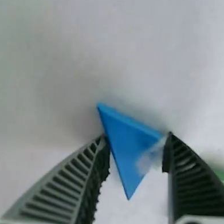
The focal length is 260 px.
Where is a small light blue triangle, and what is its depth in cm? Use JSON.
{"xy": [126, 140], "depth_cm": 12.2}
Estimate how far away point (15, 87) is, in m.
0.114
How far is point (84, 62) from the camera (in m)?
0.111
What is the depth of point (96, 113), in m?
0.120
